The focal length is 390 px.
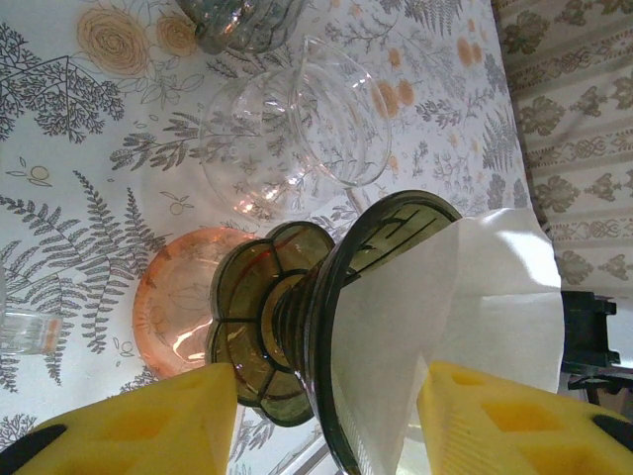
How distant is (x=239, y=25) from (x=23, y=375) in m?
0.233

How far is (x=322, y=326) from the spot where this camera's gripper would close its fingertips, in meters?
0.015

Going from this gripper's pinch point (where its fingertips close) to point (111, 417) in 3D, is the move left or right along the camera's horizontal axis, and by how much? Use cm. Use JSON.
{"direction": "left", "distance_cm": 3.9}

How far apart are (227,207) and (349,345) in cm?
18.7

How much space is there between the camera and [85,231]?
0.211 m

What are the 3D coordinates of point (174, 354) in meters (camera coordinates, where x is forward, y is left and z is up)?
(0.238, 0.090, -0.072)

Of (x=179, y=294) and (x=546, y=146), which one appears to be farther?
(x=546, y=146)

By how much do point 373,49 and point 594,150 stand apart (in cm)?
45.9

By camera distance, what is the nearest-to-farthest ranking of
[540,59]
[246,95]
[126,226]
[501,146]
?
[126,226], [246,95], [501,146], [540,59]

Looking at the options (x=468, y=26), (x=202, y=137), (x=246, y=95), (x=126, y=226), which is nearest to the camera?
(x=126, y=226)

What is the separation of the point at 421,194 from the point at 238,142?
6.99 inches

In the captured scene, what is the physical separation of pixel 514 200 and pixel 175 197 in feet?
1.791

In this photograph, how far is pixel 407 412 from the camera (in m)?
0.087

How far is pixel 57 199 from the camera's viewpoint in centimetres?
20.3

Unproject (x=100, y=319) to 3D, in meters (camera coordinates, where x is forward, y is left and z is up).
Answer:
(0.213, 0.122, -0.045)

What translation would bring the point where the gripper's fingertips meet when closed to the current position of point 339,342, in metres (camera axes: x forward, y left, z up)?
(0.015, -0.004, 0.005)

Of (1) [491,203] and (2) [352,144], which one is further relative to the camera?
(1) [491,203]

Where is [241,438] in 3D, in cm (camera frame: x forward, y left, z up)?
(26.5, 5.4, -13.9)

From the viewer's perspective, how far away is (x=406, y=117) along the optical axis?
42.7 centimetres

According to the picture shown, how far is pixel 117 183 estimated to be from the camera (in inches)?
8.81

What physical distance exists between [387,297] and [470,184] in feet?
1.506

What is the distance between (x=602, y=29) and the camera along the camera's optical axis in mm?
572

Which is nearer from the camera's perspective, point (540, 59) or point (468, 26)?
point (468, 26)

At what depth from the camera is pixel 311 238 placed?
0.195 meters

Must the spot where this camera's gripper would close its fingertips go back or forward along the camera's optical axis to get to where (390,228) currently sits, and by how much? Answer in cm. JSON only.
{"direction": "forward", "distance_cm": 5.6}

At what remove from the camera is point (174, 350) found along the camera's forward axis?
23.8 cm

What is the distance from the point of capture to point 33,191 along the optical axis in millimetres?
196
